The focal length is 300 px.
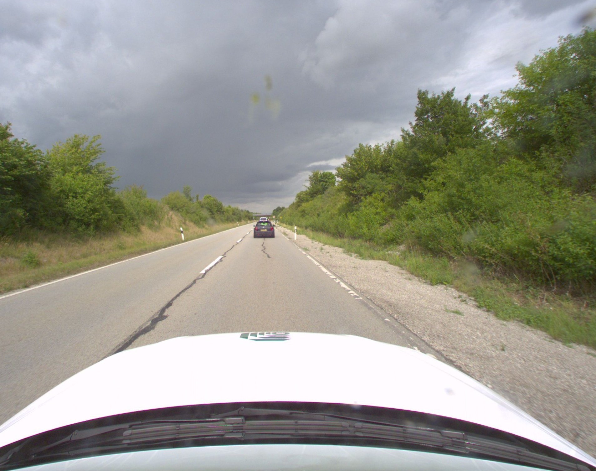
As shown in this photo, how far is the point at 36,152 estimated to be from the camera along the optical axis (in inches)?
460

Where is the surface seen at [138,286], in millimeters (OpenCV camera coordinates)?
(-3869, 1204, 6950)

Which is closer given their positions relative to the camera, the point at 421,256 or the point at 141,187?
the point at 421,256

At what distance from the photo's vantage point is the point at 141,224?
23413 millimetres

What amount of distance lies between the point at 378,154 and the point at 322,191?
26.5 m

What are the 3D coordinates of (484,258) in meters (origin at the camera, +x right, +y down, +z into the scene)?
(4.60, 0.54, 8.39)

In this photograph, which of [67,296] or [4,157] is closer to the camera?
[67,296]

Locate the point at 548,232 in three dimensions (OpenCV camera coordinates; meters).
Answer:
(4.95, -0.08, 6.80)

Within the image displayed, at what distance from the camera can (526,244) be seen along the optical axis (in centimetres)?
731

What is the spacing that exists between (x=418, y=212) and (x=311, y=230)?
20.2m

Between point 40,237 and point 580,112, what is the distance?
20521 millimetres

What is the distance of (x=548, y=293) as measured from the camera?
650 centimetres

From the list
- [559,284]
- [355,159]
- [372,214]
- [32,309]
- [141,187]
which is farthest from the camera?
[141,187]

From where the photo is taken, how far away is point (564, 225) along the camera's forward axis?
640cm

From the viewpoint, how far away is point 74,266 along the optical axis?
9927 millimetres

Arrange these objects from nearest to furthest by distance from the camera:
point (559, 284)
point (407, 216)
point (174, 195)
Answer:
point (559, 284) → point (407, 216) → point (174, 195)

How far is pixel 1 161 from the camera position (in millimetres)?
9855

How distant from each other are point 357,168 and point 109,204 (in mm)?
19295

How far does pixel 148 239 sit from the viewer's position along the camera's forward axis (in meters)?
22.7

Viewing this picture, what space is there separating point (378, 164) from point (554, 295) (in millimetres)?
18766

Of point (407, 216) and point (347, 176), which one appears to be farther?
point (347, 176)

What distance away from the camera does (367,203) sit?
20535 mm

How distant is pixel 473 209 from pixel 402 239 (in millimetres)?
3672
